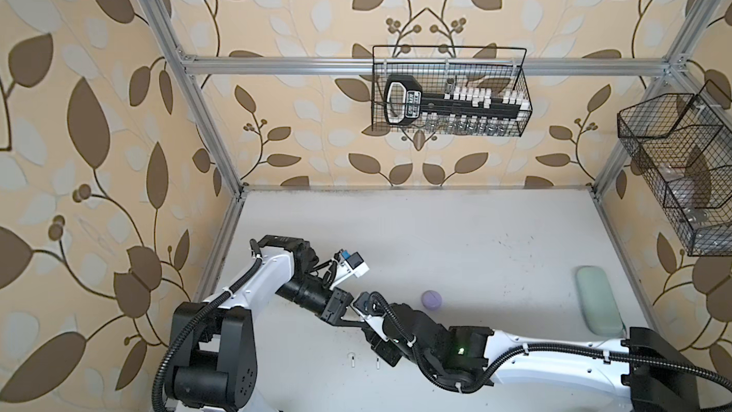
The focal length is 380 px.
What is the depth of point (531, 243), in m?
1.09
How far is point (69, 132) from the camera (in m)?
0.64
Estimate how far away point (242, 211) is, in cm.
118.4
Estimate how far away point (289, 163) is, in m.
1.20
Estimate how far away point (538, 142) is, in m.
1.12
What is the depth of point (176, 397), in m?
0.47
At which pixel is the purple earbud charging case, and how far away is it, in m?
(431, 299), 0.967 m
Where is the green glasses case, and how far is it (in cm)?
(601, 310), 93.9 cm
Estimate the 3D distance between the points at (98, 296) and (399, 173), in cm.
82.3
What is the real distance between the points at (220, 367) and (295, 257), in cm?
23.5
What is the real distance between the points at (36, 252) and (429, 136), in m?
0.90
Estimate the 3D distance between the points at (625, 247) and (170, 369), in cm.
118.5
